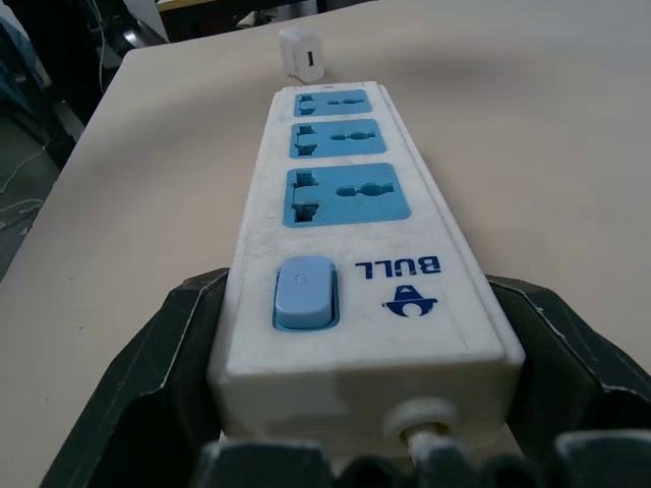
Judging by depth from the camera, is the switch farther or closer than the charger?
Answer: Closer.
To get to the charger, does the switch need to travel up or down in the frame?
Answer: Up.
